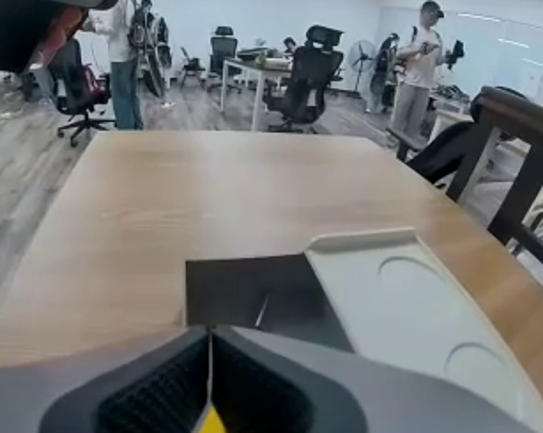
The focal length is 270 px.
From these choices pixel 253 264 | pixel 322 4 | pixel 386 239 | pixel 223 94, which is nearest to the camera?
pixel 253 264

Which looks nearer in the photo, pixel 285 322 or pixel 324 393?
pixel 324 393

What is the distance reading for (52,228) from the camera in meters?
0.28

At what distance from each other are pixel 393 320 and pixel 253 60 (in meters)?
3.13

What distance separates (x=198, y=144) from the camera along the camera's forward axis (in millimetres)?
592

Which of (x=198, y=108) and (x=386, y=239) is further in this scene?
(x=198, y=108)

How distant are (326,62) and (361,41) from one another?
4130 mm

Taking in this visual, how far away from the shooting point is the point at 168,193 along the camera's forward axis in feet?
1.34

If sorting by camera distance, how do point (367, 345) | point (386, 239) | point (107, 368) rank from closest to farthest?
point (107, 368), point (367, 345), point (386, 239)

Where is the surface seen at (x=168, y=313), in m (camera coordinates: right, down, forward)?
(-0.099, 0.100, 0.247)

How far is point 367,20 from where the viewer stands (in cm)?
493.4

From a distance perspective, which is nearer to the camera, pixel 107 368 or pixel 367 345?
pixel 107 368

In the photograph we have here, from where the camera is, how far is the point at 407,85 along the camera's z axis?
251.9 cm

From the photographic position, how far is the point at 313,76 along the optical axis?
2196mm

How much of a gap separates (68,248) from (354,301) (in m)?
0.32

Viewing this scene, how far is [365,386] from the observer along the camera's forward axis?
0.06m

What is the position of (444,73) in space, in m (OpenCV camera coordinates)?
(3.240, -2.457, 4.215)

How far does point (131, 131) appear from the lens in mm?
590

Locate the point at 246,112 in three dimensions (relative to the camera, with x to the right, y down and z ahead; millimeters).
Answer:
(-312, -1468, 3583)

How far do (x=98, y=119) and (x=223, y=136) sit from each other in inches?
93.84

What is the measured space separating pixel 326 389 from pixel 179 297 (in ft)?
0.77

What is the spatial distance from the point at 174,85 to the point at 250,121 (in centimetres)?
225.8

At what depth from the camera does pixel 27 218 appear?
3.881 ft
